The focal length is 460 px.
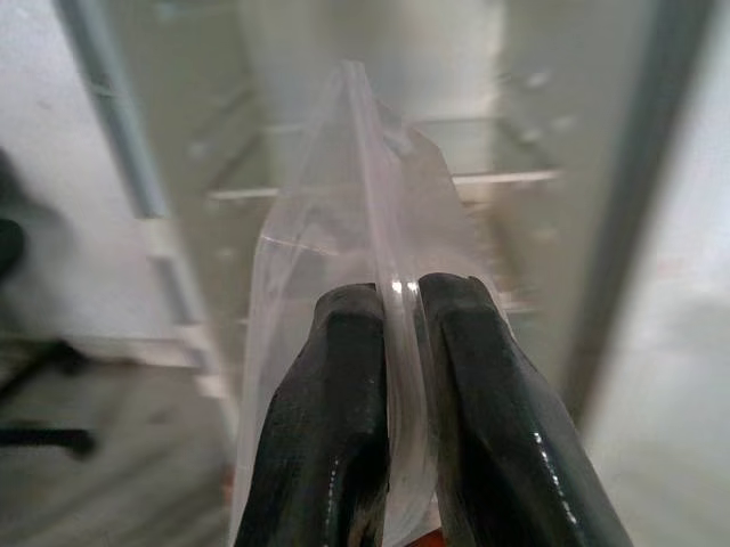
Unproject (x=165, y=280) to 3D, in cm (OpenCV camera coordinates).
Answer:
(-19.5, 1.2, 45.1)

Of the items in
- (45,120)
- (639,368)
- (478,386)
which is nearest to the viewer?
(478,386)

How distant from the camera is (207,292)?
1.611ft

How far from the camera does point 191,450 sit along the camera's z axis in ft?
3.16

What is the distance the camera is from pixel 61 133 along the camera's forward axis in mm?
859

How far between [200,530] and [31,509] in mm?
344

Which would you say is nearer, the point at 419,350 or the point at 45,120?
the point at 419,350

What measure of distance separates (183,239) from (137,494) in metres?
0.71

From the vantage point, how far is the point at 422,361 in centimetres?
7.6

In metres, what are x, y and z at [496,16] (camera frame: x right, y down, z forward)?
(0.180, -0.343, 0.624)

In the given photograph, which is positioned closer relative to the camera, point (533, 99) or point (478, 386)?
point (478, 386)

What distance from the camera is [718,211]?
0.901 ft

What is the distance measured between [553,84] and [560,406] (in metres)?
0.52

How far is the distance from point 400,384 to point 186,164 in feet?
1.42

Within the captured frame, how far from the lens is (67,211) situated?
37.27 inches

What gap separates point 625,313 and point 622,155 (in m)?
0.13

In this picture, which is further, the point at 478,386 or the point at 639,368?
the point at 639,368

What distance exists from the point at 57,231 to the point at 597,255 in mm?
1034

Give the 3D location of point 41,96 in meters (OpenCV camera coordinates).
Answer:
(-0.581, -0.310, 0.827)

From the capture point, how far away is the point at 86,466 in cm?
95.0

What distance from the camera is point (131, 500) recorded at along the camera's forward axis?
0.89 m

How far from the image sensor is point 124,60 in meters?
0.35

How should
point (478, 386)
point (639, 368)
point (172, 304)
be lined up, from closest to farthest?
point (478, 386) < point (639, 368) < point (172, 304)
